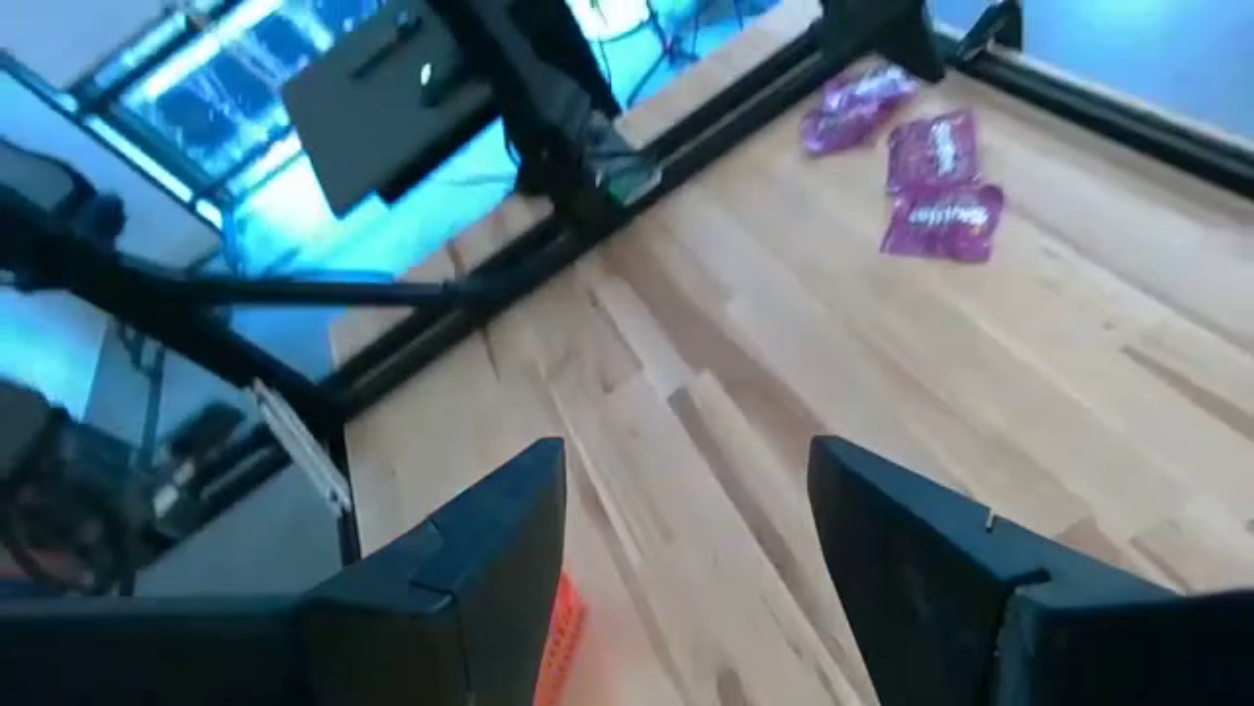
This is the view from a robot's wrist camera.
1. Guess how far the purple packet at (943, 226) is from the lens. Reply in plain English.
Estimated at 51.5 cm.
2. Not the length, the width: how wide is the purple packet at (943, 226)? Reply in plain English.
7.9 cm or so.
